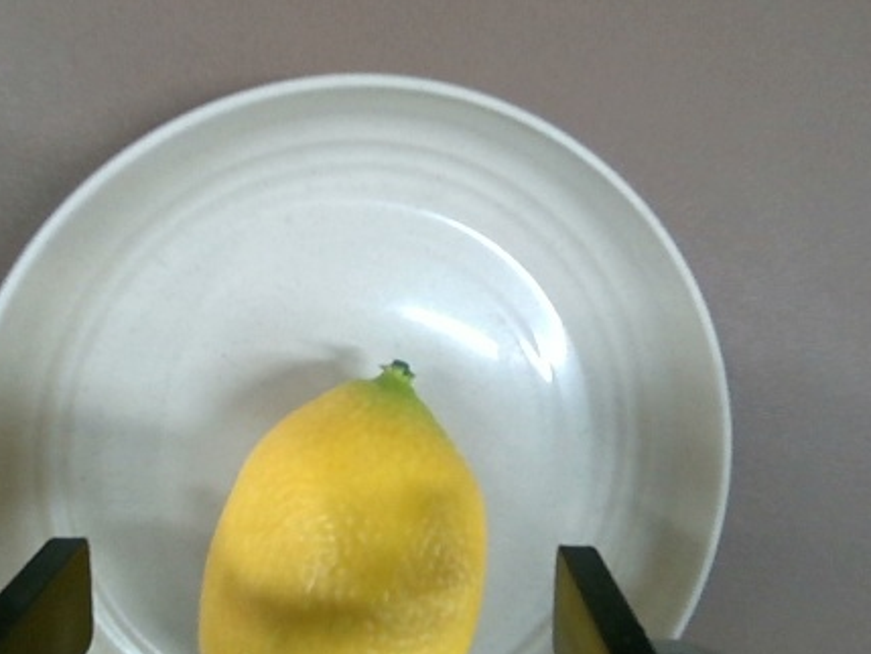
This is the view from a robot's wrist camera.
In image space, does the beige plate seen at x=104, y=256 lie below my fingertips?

No

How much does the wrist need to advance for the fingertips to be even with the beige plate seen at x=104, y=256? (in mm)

31 millimetres

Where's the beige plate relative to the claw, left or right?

Left

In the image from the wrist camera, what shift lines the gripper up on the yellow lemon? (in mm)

5 millimetres right and 5 millimetres up

